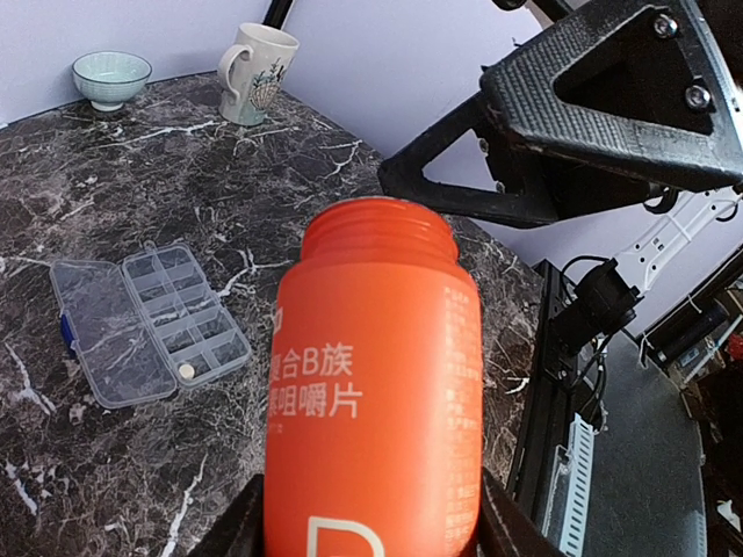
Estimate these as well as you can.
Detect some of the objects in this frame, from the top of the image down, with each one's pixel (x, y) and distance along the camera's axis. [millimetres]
white mug: [251, 72], 481 mm
light green bowl: [108, 79], 434 mm
white pill: [186, 370], 279 mm

